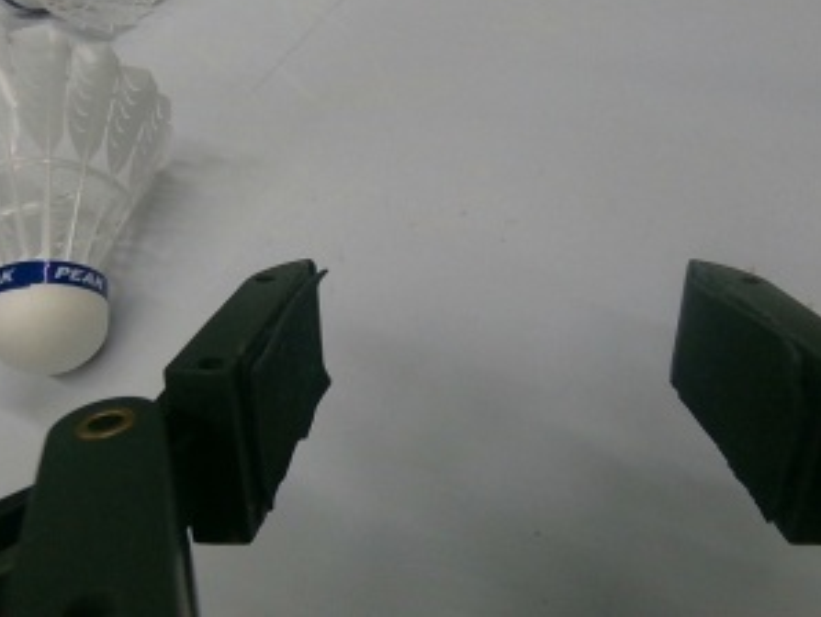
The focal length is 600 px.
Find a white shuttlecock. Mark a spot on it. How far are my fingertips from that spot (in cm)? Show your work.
Where the fingertips would meet: at (498, 321), depth ~ 11.2 cm
White shuttlecock: at (45, 119), depth ~ 14.4 cm
Forward = object depth - fingertip depth = 14.4 - 11.2 = 3.2 cm
Right of the fingertips ~ -10.7 cm
Down from the fingertips ~ -4.7 cm
Distance = sqrt(forward**2 + right**2 + down**2) = sqrt(3.2**2 + (-10.7)**2 + (-4.7)**2) = 12.1 cm
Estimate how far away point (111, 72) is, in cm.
15.4
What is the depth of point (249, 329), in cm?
7.5
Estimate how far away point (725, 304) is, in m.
0.084
